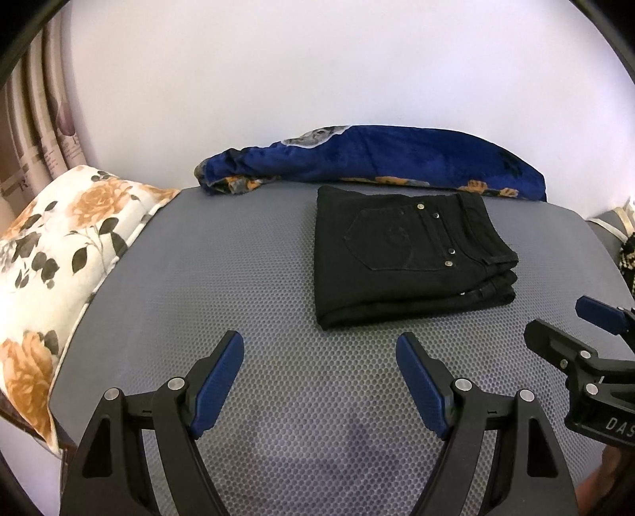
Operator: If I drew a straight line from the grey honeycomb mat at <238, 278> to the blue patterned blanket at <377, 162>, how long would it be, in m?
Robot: 0.310 meters
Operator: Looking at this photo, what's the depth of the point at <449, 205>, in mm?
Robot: 315 millimeters
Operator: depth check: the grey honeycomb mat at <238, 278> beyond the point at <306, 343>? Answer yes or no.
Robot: yes
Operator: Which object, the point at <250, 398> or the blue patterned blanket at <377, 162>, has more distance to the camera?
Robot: the blue patterned blanket at <377, 162>
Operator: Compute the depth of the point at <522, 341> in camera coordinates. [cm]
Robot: 20.7 centimeters
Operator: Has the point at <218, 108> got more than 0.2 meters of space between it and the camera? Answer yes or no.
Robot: yes
